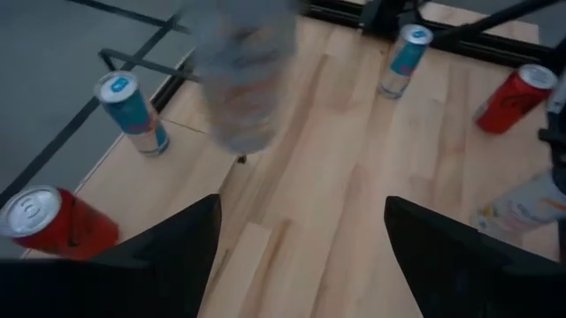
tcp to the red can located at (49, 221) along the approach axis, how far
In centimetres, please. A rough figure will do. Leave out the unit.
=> 15
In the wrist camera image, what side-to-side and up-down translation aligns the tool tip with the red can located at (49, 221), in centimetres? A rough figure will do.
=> left: 24; down: 10
